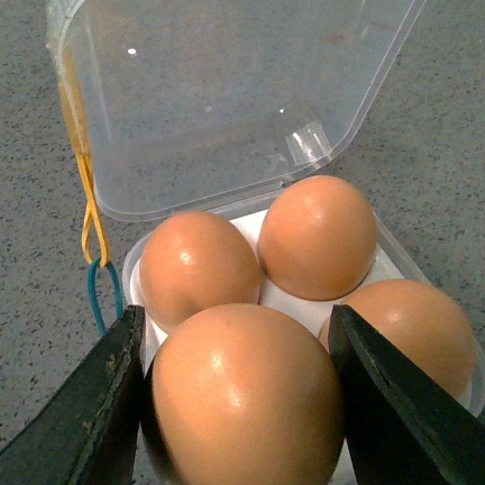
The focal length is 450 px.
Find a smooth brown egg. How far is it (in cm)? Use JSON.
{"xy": [199, 265], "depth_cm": 12.9}
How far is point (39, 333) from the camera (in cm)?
17.9
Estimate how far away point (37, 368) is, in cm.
17.0
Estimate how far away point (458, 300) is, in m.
0.19
